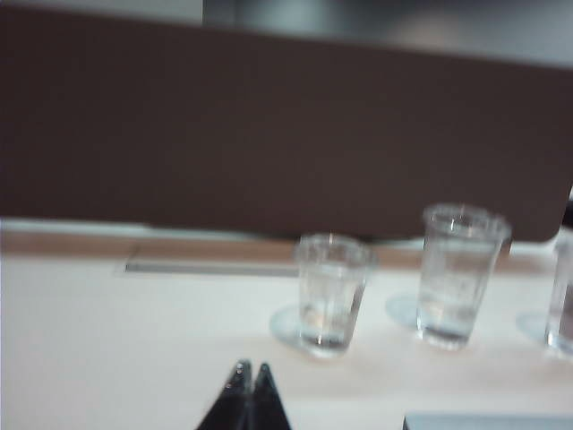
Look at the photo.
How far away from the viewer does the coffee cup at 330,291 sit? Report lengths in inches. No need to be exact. It's roughly 17 in from the lens.
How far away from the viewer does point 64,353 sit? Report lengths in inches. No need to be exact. It's roughly 17 in from the lens.
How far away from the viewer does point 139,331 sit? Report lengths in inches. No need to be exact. It's roughly 19 in from the lens.
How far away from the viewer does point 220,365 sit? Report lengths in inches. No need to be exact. It's roughly 17 in from the lens.
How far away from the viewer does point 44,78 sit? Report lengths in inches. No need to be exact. It's roughly 26 in from the lens.
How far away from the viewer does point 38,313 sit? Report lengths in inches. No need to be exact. It's roughly 19 in from the lens.
